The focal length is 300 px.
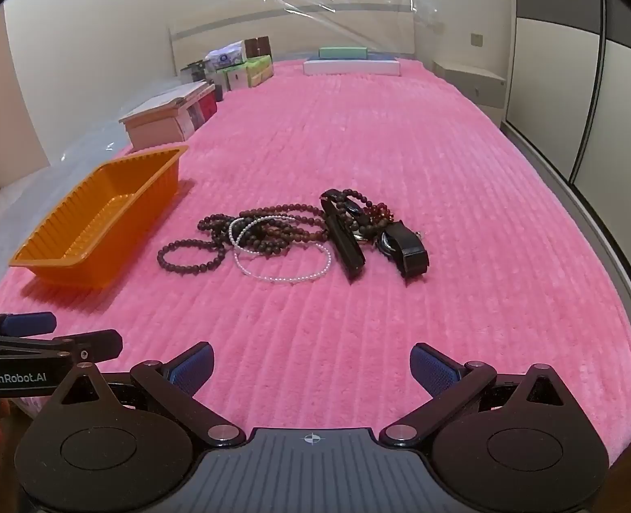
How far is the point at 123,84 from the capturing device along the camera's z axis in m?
1.234

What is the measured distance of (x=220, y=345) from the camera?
238 millimetres

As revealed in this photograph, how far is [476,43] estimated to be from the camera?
1.457 metres

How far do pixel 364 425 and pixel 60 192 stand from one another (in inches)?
33.95

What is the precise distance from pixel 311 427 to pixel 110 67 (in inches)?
71.19

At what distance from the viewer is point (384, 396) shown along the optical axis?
197 mm

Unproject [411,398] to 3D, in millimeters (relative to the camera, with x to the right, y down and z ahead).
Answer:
(69, 101, 192)

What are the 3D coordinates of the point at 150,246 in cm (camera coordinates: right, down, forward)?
(-21.0, -1.4, 34.5)

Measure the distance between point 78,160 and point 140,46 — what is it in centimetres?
115.8

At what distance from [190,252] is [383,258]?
0.711 feet

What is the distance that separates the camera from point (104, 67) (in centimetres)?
105.3

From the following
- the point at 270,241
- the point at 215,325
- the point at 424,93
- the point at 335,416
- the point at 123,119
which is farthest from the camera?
the point at 424,93

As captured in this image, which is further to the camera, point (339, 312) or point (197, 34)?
point (197, 34)

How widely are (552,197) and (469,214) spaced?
0.623 feet

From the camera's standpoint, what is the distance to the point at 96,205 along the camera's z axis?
16.62 inches

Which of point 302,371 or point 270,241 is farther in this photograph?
point 270,241

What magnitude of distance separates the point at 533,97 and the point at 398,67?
3.694ft

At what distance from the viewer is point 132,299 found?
28.2cm

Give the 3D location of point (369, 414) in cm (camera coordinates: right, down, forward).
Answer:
(3.8, 10.9, 18.8)

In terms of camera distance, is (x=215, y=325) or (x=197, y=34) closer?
(x=215, y=325)

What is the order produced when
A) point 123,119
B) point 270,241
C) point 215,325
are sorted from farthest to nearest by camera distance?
point 123,119, point 270,241, point 215,325

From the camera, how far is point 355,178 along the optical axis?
413 millimetres

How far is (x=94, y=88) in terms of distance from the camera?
3.349 ft
